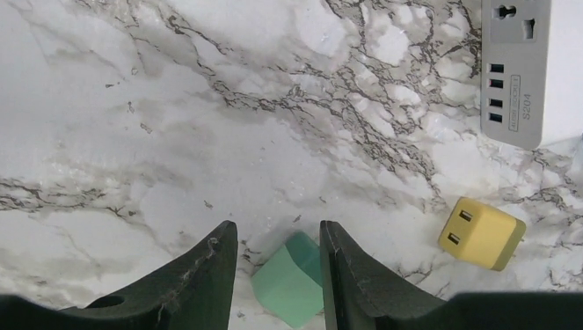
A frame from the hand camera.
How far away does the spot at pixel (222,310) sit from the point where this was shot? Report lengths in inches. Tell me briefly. Roughly 4.4 in from the viewpoint.
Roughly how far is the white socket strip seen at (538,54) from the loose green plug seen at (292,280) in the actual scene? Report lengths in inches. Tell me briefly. The distance is about 7.3 in.
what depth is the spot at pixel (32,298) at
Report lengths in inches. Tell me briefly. 8.2 in from the camera.
